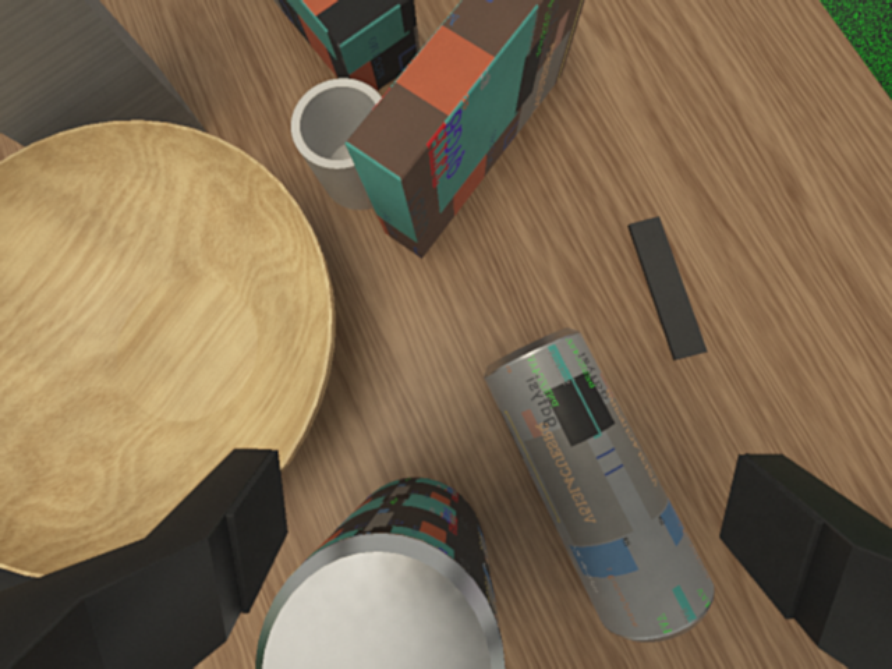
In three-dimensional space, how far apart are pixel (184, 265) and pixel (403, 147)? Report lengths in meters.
about 0.167 metres
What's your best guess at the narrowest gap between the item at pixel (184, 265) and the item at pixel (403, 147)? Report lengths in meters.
about 0.031 metres
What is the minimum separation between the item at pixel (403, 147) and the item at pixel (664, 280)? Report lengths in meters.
about 0.087 metres
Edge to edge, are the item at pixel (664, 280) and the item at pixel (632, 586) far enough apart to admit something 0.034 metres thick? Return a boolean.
true
